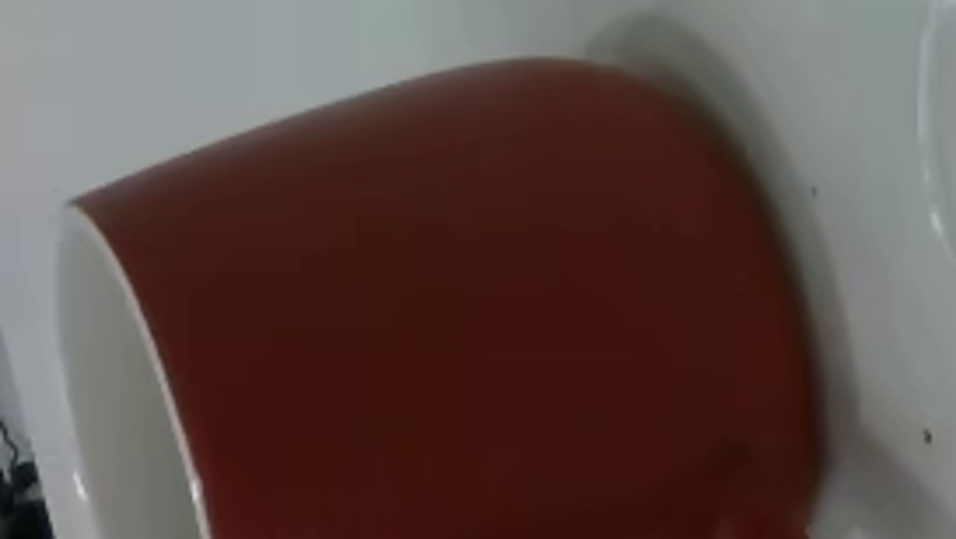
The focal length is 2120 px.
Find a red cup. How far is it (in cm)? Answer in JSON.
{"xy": [442, 390], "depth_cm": 26.5}
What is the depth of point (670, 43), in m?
0.318
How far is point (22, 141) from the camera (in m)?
0.761
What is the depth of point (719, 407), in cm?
28.2
